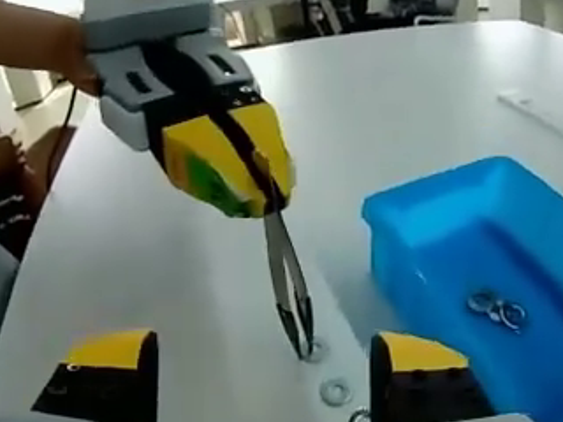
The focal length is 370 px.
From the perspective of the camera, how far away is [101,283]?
24.5 centimetres

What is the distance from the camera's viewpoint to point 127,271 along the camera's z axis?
25.4 cm

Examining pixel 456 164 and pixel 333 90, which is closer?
pixel 456 164

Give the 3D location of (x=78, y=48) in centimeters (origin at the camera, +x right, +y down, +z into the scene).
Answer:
(-13.8, -10.7, 20.7)

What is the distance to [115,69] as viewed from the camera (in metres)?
0.16

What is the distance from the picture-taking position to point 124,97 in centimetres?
14.8

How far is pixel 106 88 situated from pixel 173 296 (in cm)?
13.9

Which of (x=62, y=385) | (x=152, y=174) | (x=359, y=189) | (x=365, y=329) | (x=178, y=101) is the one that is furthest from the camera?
(x=152, y=174)

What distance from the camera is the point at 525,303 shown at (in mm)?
187

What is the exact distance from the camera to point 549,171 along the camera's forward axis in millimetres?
284

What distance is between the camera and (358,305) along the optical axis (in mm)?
213

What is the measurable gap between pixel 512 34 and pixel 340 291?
2.820 feet

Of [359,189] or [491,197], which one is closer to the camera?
[491,197]

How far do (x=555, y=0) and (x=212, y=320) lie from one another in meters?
3.46

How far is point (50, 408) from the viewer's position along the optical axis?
0.07 meters

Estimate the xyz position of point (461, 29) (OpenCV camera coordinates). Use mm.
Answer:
(452, -434, 758)

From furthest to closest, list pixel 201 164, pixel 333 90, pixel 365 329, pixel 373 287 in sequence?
pixel 333 90, pixel 373 287, pixel 365 329, pixel 201 164

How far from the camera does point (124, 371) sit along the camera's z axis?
8.6 cm

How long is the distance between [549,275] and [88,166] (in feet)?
1.51

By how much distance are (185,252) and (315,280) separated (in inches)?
3.85

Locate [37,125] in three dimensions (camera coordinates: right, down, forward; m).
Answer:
(-2.224, -0.724, 2.804)

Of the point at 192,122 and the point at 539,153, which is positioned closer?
the point at 192,122

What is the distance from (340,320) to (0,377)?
0.22 m
